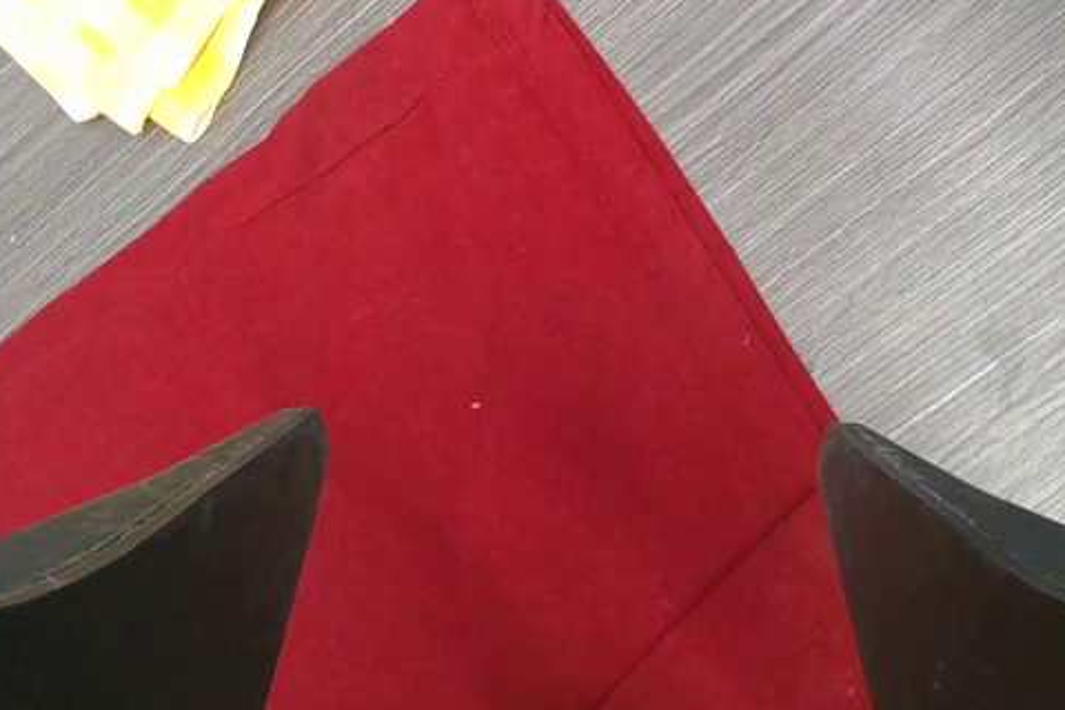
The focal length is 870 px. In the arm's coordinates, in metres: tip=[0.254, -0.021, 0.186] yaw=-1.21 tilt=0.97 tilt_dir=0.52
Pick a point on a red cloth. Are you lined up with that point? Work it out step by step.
Red cloth: pixel (571, 648)
Going straight down, the gripper lands at: (681, 422)
Error right in the image ≈ -0.041 m
Error up in the image ≈ -0.083 m
Image right, in the arm's axes = (cos(yaw), sin(yaw)) = (cos(-1.21), sin(-1.21)) = (0.353, -0.936)
Image up, in the arm's axes = (-sin(yaw), cos(yaw)) = (0.936, 0.353)
Move = error right · image right + error up · image up = -0.041 · (0.353, -0.936) + (-0.083) · (0.936, 0.353) = (-0.092, 0.009) m
New position = tip + move = (0.254, -0.021) + (-0.092, 0.009) = (0.162, -0.012) m
Distance to move = √((-0.092)² + 0.009²) = 0.092 m
Lined up (within 0.02 m)? 0.092 ≥ 0.02, so no
